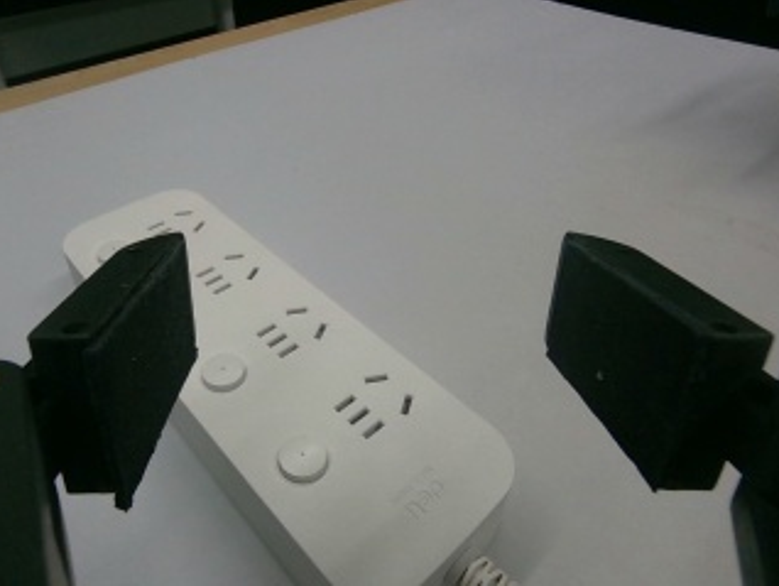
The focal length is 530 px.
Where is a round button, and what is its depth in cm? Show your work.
Pixel: (302, 457)
Opposite edges: (278, 460), (327, 460)
Size in pixels = 327 - 278 = 49 px
Physical size ≈ 1.4 cm
Depth = focal length * physical size / size in pixels = 530 * 1.4 / 49 = 15.1 cm
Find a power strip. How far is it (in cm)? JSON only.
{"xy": [363, 469], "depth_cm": 15.2}
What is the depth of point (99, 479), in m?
0.08
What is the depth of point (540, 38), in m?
0.56
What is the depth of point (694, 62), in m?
0.50
